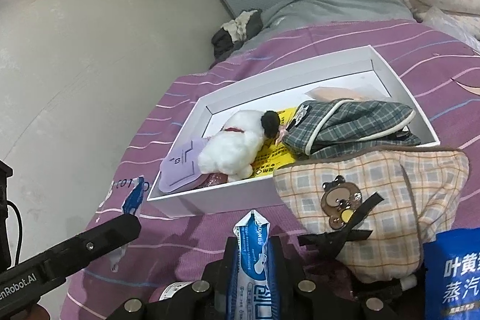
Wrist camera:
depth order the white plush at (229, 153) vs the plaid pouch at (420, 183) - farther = white plush
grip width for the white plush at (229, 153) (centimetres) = 4.0
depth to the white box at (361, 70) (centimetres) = 23.9
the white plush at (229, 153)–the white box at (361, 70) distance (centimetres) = 21.4
